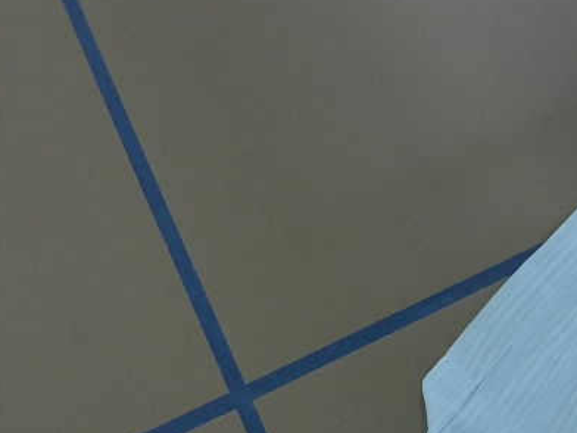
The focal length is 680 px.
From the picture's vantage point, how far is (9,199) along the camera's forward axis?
441mm

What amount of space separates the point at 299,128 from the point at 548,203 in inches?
6.64

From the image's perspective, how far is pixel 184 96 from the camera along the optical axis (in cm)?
46.2

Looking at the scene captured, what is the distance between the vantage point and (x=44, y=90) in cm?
46.7

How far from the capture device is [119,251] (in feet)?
1.400

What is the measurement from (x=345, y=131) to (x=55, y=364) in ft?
0.738

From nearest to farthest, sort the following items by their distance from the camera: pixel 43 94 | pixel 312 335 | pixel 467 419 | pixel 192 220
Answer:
pixel 467 419, pixel 312 335, pixel 192 220, pixel 43 94

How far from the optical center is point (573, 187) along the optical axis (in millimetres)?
431

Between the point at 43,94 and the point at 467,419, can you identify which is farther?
the point at 43,94

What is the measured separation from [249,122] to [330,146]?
2.17 inches

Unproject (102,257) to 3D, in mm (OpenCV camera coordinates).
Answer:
(-111, 25, 426)

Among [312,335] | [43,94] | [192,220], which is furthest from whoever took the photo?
[43,94]

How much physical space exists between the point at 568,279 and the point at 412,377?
4.56 inches

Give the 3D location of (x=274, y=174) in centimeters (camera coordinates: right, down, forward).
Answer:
(-0.9, -2.7, 44.1)

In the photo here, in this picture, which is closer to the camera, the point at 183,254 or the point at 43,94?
the point at 183,254

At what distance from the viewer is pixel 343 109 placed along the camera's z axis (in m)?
0.456

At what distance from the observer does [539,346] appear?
0.394 m

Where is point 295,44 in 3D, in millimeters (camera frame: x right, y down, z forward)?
(5, -117, 474)

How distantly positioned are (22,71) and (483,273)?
1.069ft

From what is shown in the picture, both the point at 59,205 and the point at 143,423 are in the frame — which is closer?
the point at 143,423

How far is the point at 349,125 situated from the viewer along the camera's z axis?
1.482 feet

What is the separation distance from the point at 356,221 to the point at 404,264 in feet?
0.131

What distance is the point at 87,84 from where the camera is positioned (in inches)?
18.40
